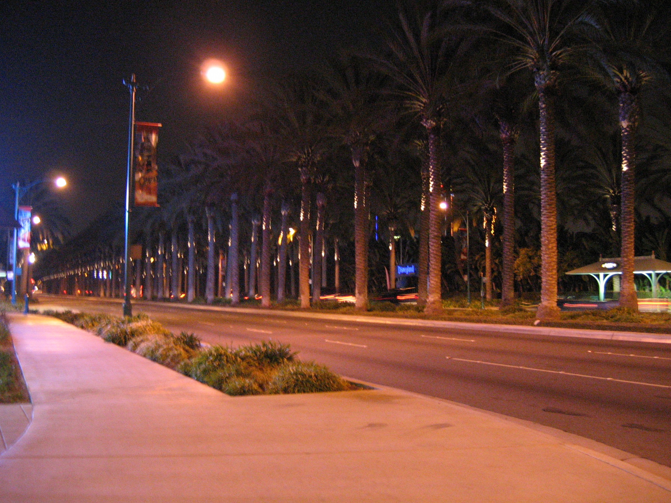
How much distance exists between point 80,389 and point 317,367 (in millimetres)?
3870

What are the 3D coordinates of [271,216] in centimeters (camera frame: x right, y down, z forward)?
(-575, -317, 5762)

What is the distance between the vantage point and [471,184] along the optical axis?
50.0 metres

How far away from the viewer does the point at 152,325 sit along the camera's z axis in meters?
19.3

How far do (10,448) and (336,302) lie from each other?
38.4 meters

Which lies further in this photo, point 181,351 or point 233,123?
point 233,123

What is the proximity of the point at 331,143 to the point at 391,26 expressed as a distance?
12179 millimetres

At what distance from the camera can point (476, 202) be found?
2010 inches

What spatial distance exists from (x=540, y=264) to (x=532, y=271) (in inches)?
62.4

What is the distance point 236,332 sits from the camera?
1015 inches

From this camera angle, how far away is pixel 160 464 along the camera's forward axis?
6028 millimetres

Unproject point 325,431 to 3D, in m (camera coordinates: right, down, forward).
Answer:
(-0.11, 2.10, 7.51)

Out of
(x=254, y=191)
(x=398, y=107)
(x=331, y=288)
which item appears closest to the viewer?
(x=398, y=107)

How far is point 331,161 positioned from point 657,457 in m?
38.1

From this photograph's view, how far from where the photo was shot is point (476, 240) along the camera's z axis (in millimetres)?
62201

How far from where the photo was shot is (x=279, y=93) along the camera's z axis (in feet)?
134

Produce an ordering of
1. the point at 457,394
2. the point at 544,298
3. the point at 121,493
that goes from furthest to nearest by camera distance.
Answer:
1. the point at 544,298
2. the point at 457,394
3. the point at 121,493

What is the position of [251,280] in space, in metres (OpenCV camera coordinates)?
(-8.97, 3.05, 68.39)

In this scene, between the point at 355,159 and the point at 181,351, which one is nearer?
the point at 181,351

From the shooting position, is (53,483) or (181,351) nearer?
(53,483)

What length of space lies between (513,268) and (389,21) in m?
14.6

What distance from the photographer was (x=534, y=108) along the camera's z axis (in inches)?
1285

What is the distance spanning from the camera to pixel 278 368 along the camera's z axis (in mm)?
12004
